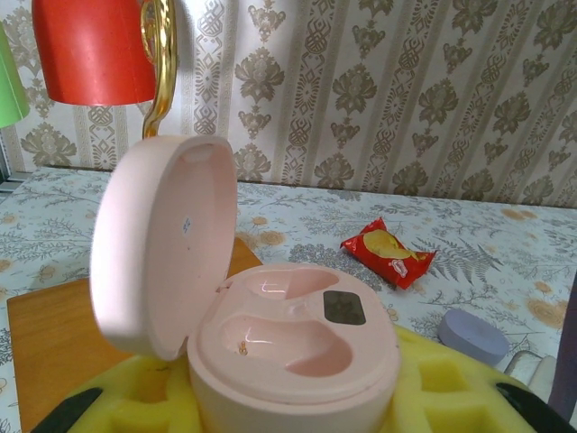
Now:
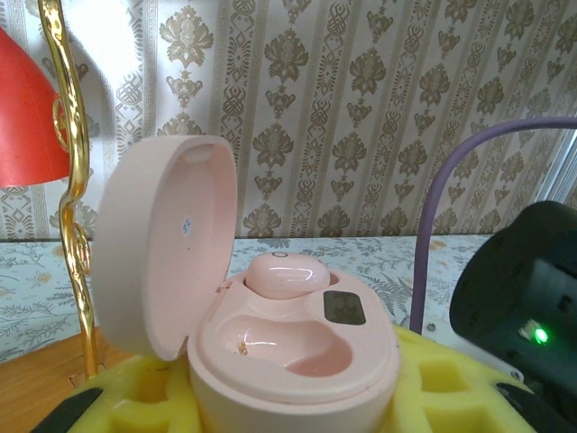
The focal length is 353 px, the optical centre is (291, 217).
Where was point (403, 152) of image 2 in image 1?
[501, 106]
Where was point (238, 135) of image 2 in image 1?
[318, 76]
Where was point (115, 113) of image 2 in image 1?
[195, 45]
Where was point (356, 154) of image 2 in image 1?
[445, 105]
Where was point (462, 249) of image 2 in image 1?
[555, 223]
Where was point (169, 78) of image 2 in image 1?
[251, 8]
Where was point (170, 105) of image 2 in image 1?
[251, 39]
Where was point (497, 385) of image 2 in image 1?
on the gripper
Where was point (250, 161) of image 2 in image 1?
[327, 105]
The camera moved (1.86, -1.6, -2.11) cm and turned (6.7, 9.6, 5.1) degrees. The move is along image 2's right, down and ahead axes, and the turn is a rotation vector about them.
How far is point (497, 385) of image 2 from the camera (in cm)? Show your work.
In image 1: it moves with the camera, so can't triangulate
Estimated depth ≈ 6.1 cm
